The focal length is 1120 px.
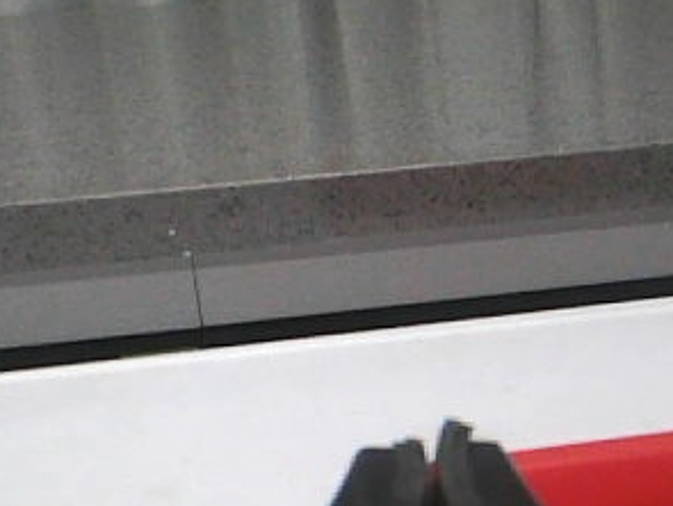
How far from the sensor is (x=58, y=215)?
612 millimetres

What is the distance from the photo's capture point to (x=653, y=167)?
61.6cm

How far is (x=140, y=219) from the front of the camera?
2.022 feet

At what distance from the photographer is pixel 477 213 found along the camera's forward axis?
62.4cm

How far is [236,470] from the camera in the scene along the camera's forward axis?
525mm

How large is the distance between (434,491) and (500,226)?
524 mm

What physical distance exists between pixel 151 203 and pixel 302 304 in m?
0.103

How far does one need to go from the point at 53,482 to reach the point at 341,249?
19.9cm

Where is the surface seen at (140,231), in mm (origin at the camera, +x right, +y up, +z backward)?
(-106, 12, -619)

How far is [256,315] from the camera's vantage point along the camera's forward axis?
0.648 meters

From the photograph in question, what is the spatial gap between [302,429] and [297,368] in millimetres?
63

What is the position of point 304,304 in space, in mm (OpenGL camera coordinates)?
(-18, -30, -647)

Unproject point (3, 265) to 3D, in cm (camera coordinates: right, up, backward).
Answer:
(-17.9, -0.7, -62.3)

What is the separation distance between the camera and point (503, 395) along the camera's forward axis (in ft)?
1.850

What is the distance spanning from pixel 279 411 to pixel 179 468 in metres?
0.063

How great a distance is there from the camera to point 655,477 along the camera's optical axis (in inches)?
17.61

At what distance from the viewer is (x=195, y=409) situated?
582 millimetres

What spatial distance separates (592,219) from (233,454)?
0.245 meters
